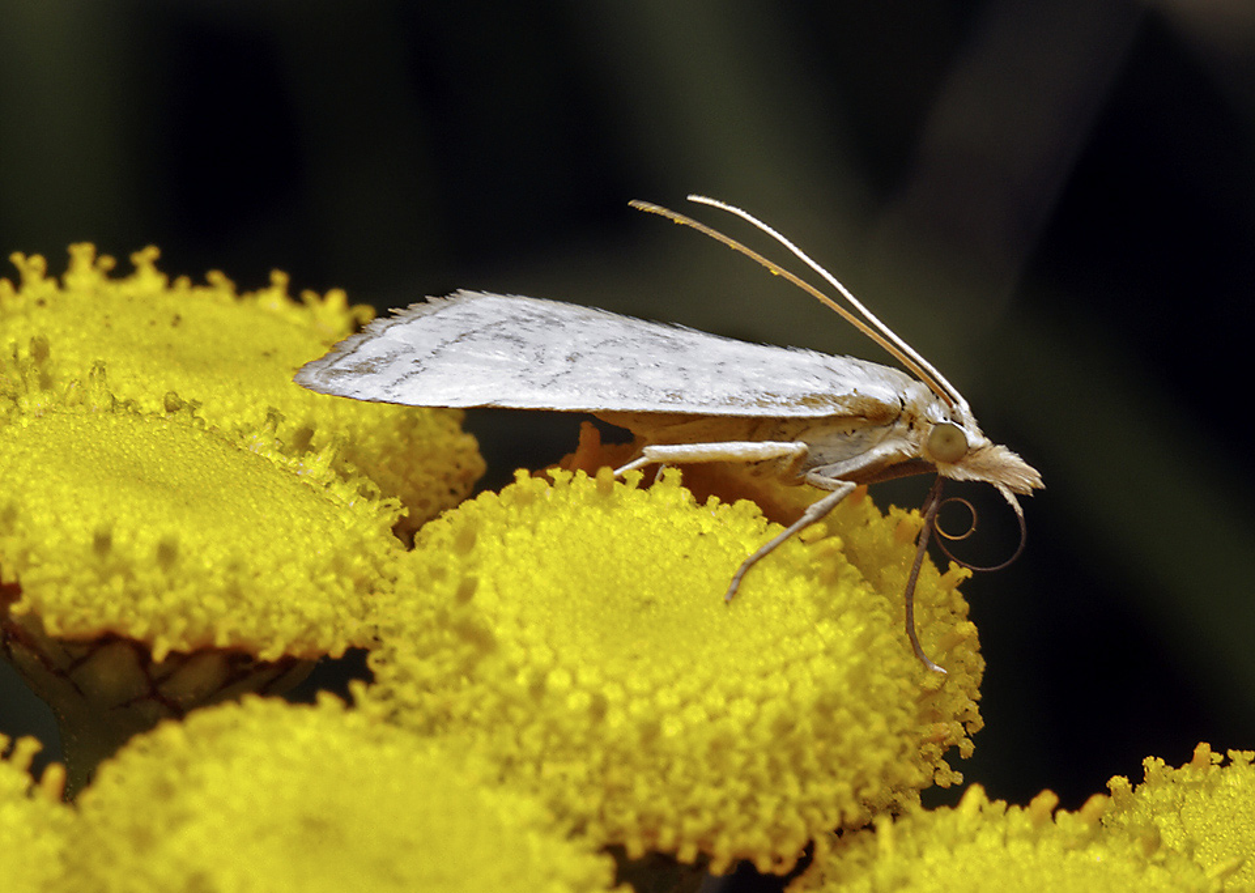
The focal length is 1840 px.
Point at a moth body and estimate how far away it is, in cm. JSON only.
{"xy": [688, 395], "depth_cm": 3.2}
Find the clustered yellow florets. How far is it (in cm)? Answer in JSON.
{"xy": [675, 663], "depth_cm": 2.7}
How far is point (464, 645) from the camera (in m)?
0.027
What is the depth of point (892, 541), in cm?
3.3
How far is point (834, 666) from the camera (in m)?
0.028
